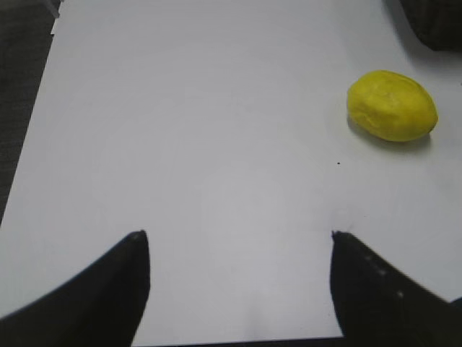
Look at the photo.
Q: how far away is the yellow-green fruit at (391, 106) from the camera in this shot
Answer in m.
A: 0.333 m
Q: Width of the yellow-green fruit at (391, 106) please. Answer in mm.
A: 88 mm
